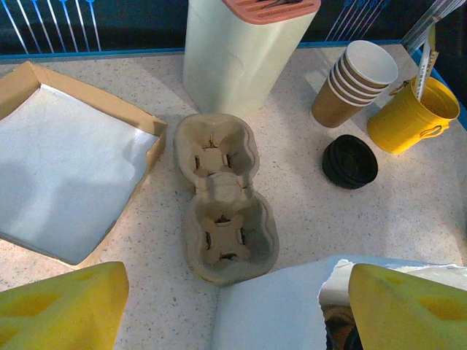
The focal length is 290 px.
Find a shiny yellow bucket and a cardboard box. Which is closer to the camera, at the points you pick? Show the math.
Shiny yellow bucket: pixel (407, 120), depth ≈ 48.0 cm
Cardboard box: pixel (18, 84), depth ≈ 38.2 cm
Comparison: 38.2 < 48.0
Closer to the camera: cardboard box
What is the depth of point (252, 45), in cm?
33.2
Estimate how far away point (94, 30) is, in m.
0.47
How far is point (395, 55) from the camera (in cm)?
70.9
